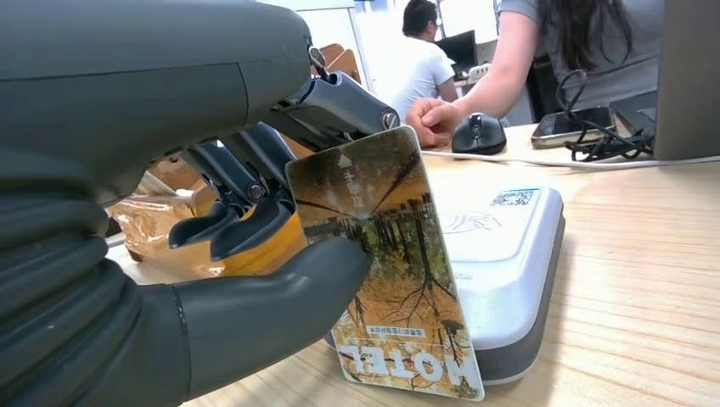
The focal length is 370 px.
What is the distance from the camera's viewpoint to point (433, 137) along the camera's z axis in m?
0.526
